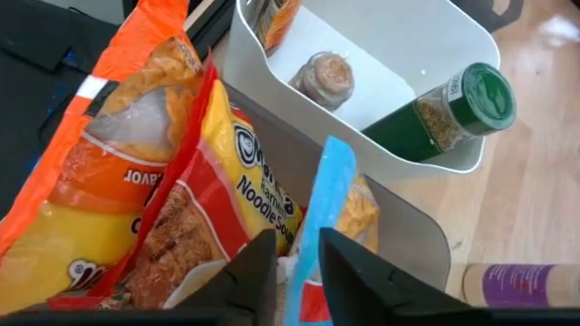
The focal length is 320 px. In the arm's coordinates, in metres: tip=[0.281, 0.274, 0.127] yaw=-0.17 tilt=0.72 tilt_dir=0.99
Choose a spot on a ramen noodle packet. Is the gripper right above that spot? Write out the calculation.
Ramen noodle packet: pixel (65, 235)
Going straight down, the gripper lands at: (220, 262)
Offset right in the image: about -0.071 m
Offset up in the image: about -0.001 m
Image right, in the arm's axes = (cos(yaw), sin(yaw)) = (cos(-0.17), sin(-0.17)) = (0.986, -0.169)
Image up, in the arm's axes = (-sin(yaw), cos(yaw)) = (0.169, 0.986)
Move = offset right * image right + offset up * image up = -0.071 * (0.986, -0.169) + (-0.001) * (0.169, 0.986) = (-0.070, 0.011) m
New position = tip + move = (0.281, 0.274) + (-0.070, 0.011) = (0.211, 0.285) m
Length of the move = sqrt((-0.070)^2 + 0.011^2) = 0.071 m
Lined up (within 0.02 m)? 0.071 >= 0.02, so no
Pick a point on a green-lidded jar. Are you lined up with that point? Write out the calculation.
Green-lidded jar: pixel (466, 109)
Going straight down, the gripper lands at: (220, 262)
Offset right in the image: about 0.121 m
Offset up in the image: about 0.082 m
Image right, in the arm's axes = (cos(yaw), sin(yaw)) = (cos(-0.17), sin(-0.17)) = (0.986, -0.169)
Image up, in the arm's axes = (-sin(yaw), cos(yaw)) = (0.169, 0.986)
Move = offset right * image right + offset up * image up = 0.121 * (0.986, -0.169) + 0.082 * (0.169, 0.986) = (0.133, 0.060) m
New position = tip + move = (0.281, 0.274) + (0.133, 0.060) = (0.414, 0.334) m
Length of the move = sqrt(0.133^2 + 0.060^2) = 0.146 m
Lined up (within 0.02 m)? 0.146 >= 0.02, so no
